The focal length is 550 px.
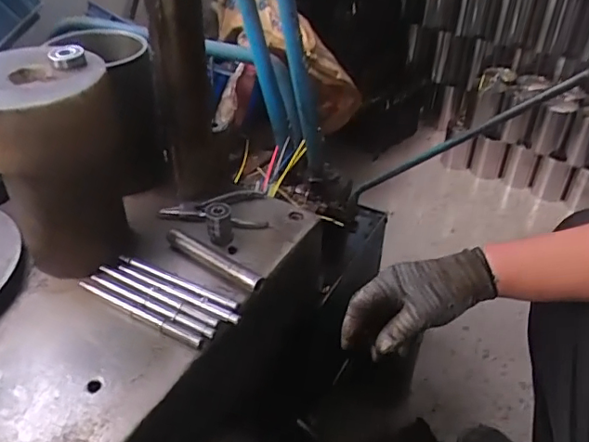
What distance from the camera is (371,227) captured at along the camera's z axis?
100.3 centimetres

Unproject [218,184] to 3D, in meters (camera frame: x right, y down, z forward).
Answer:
(-0.103, -0.050, 0.746)

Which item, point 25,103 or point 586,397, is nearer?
point 25,103

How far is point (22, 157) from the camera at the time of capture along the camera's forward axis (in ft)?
1.690

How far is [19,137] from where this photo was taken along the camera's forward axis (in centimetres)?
50.0

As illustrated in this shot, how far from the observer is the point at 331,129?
4.839 ft

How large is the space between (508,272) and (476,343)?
0.615 metres

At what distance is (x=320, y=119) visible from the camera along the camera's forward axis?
140.4 cm

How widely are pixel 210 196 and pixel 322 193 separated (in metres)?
0.217

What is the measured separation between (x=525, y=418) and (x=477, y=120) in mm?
771

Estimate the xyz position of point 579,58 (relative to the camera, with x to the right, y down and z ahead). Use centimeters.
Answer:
(75.8, -43.4, 145.7)

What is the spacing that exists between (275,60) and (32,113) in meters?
0.477

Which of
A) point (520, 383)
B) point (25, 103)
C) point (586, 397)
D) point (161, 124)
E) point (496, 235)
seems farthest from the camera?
point (496, 235)

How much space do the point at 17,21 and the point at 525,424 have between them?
1.027 m

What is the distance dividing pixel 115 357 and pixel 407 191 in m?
1.153

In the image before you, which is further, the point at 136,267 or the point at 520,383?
the point at 520,383

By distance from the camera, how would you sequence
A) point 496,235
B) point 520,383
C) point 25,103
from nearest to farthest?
point 25,103, point 520,383, point 496,235

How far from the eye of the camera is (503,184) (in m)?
1.551

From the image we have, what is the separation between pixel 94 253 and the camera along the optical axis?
624mm

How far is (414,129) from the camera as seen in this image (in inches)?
72.02

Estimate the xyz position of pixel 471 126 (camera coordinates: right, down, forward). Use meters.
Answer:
(0.451, -0.240, 1.395)

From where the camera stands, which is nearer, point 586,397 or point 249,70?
point 586,397

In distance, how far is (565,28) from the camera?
145.7cm
